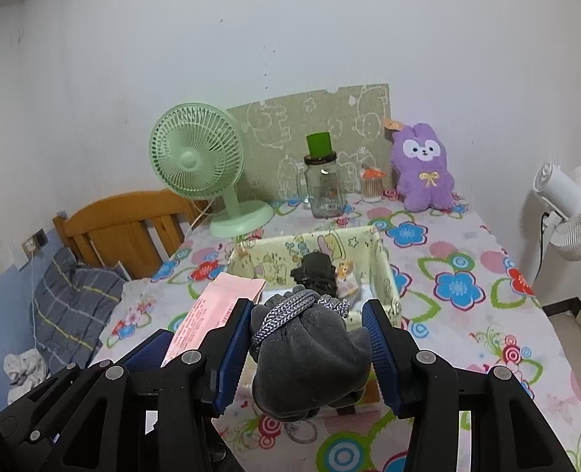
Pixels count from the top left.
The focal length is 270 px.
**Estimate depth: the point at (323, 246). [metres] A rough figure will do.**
approximately 0.36 m

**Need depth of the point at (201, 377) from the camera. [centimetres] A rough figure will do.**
approximately 7 cm

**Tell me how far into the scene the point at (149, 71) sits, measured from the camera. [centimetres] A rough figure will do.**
approximately 60 cm

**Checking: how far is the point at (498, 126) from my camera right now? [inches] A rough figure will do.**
approximately 20 in

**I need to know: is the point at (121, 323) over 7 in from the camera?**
yes

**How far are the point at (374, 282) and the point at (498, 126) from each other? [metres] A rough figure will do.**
approximately 0.61 m

